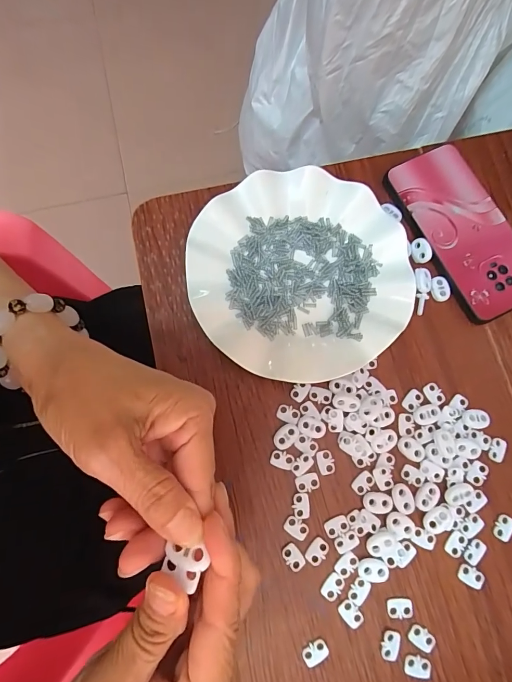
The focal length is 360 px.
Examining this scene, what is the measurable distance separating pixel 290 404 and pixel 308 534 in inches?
3.96

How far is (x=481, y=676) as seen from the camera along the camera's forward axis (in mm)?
266

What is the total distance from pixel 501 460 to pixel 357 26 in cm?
54.8

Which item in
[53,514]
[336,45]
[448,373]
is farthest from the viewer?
[336,45]

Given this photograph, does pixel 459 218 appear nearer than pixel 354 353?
No

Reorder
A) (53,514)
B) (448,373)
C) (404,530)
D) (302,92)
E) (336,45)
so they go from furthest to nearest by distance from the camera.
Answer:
(302,92)
(336,45)
(448,373)
(404,530)
(53,514)

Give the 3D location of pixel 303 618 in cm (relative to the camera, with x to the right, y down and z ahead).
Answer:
(3.6, 20.8, 27.0)

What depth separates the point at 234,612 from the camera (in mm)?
161

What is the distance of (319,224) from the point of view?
1.072 ft

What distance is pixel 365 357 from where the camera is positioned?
28.9 centimetres

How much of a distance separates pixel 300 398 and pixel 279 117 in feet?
1.852

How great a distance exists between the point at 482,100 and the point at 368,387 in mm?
601

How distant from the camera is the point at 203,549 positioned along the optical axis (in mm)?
165

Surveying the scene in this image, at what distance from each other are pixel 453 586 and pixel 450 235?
29.0 centimetres

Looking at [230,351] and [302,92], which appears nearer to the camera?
[230,351]

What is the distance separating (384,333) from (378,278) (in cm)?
5.3

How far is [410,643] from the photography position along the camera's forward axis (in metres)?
0.266

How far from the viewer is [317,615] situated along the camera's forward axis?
0.887 ft

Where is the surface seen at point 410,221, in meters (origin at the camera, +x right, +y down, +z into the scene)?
(0.143, -0.111, 0.332)

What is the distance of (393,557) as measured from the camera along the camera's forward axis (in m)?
0.274

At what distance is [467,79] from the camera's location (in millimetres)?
532

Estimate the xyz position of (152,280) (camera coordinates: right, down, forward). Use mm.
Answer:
(-92, -54, 321)
